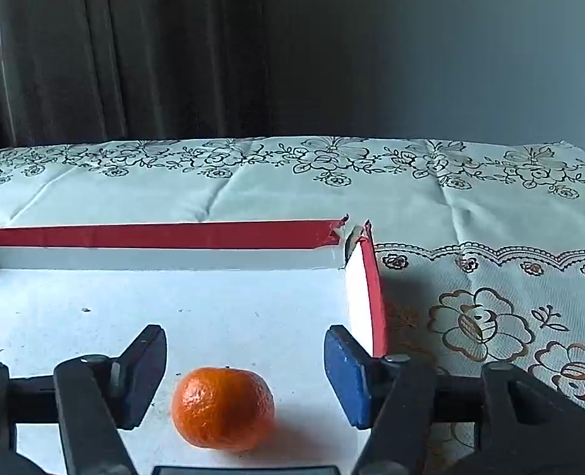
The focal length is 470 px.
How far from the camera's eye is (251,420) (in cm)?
17.6

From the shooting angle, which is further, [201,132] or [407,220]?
[201,132]

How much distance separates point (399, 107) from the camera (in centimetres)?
109.5

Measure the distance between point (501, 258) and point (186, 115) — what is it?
915 millimetres

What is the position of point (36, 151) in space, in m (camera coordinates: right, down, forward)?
(-0.357, -0.120, 0.586)

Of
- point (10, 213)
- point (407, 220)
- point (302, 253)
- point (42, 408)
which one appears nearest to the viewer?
point (42, 408)

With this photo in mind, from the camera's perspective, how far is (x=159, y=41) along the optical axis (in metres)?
0.896

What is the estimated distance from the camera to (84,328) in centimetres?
26.7

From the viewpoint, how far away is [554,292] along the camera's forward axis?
0.288 meters

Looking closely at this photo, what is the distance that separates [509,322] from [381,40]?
0.935 m

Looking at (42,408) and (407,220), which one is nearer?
(42,408)

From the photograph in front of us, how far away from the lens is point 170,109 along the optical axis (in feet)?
3.249

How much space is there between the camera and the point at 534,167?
471 mm

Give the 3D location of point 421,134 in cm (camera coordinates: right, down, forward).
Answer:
(31.3, -24.4, 109.4)

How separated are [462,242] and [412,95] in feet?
2.654

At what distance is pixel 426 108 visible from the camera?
1059 mm

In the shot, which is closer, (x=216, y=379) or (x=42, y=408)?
(x=42, y=408)

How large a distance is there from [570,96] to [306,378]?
2.980 ft

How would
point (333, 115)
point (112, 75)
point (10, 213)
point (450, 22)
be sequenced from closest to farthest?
point (10, 213), point (112, 75), point (450, 22), point (333, 115)

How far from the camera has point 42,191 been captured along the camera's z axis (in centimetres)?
45.1

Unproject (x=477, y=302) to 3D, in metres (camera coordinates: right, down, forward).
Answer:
(0.119, 0.041, 0.285)

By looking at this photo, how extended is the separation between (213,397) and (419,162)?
0.384 metres

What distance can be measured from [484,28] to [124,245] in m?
0.913
